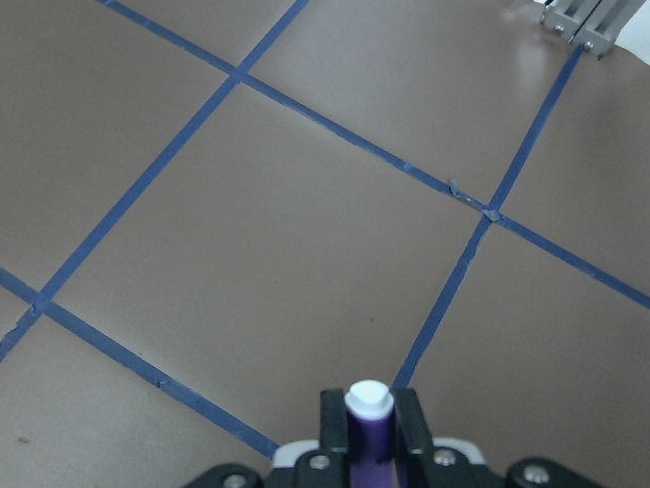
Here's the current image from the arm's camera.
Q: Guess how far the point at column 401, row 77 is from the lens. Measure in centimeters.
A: 43.4 cm
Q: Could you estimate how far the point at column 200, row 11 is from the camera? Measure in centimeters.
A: 44.0 cm
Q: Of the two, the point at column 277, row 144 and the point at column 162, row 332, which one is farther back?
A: the point at column 277, row 144
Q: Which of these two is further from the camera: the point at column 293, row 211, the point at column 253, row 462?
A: the point at column 293, row 211
